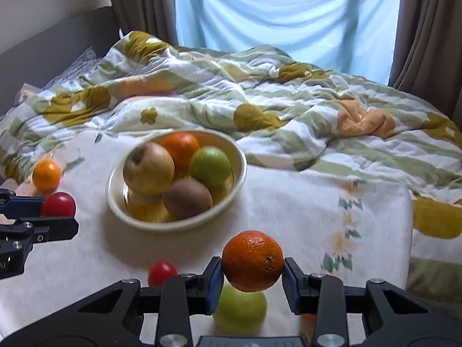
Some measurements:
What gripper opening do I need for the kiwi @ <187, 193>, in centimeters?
The span of the kiwi @ <187, 193> from edge to edge is 5.5 centimeters.

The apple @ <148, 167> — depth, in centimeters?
The apple @ <148, 167> appears at a camera distance of 30.6 centimeters.

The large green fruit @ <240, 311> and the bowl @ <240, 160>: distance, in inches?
A string stretched from the large green fruit @ <240, 311> to the bowl @ <240, 160> would measure 8.0 inches.

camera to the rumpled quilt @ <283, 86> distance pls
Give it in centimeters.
The range from the camera to the rumpled quilt @ <283, 86> is 100.9 centimeters.

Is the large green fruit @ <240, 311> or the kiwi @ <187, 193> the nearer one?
Of the large green fruit @ <240, 311> and the kiwi @ <187, 193>, the camera is closer to the large green fruit.

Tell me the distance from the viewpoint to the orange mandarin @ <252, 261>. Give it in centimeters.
In camera coordinates, the orange mandarin @ <252, 261> has a depth of 12.4 centimeters.

